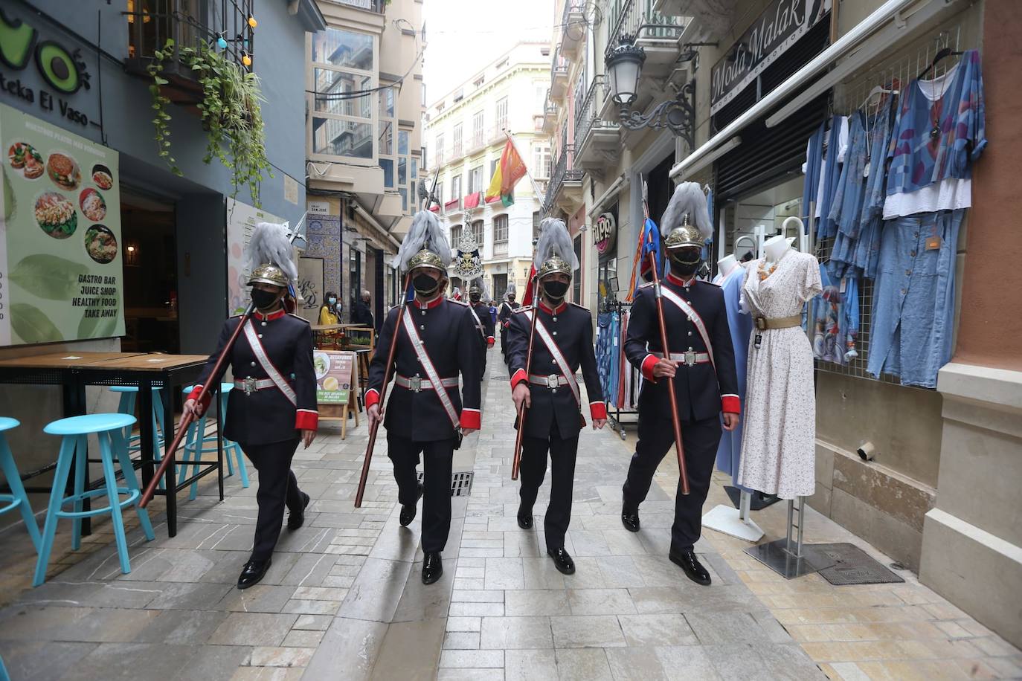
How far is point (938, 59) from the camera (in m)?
3.215
